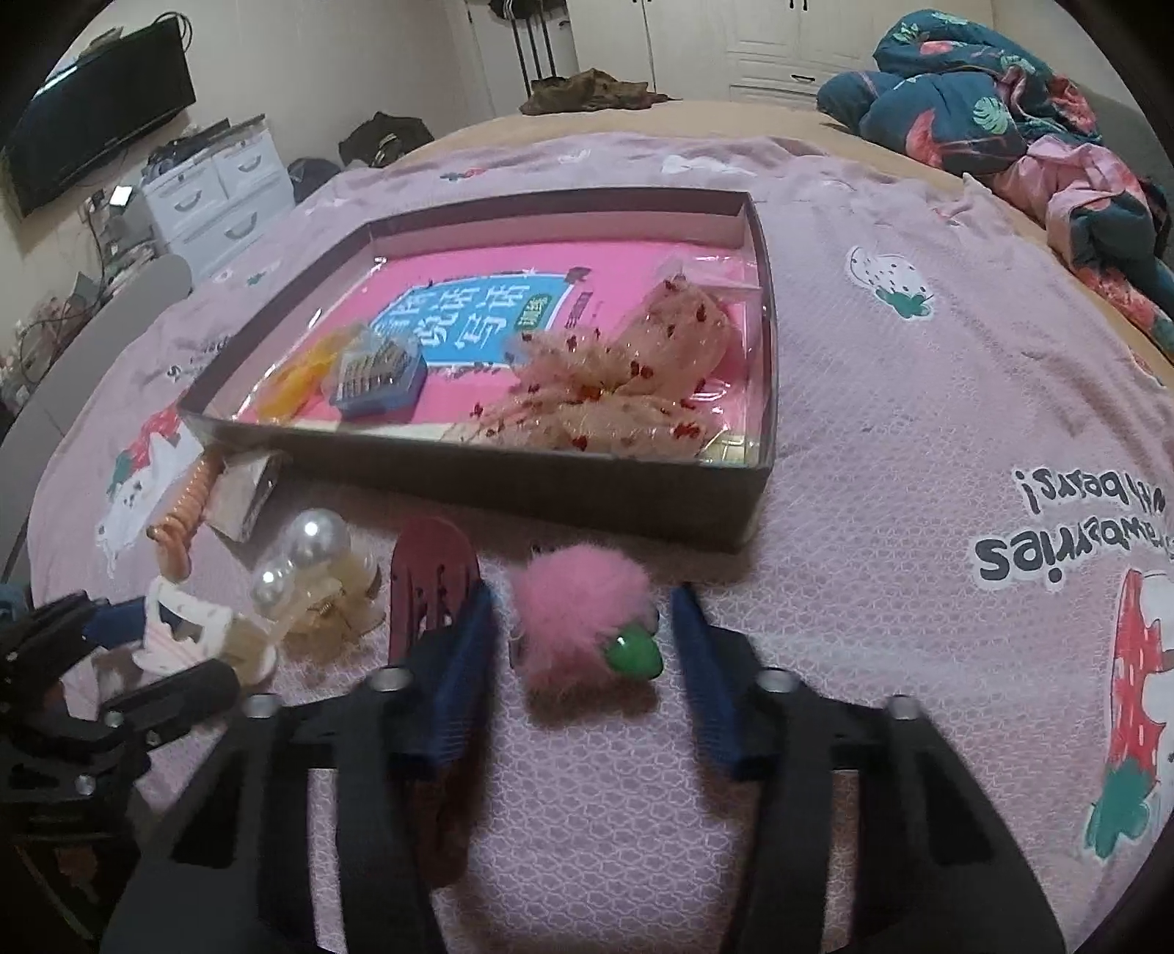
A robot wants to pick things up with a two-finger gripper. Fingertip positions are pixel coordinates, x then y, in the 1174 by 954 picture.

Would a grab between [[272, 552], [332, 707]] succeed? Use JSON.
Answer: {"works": true}

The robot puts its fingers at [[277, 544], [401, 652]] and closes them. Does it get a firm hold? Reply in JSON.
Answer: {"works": true}

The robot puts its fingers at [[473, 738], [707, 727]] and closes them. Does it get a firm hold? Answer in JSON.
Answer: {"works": false, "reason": "misses"}

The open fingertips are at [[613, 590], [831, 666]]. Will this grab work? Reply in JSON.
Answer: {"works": false, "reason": "finger_hits_object"}

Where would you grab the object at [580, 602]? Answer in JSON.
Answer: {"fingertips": [[475, 646], [689, 614]]}

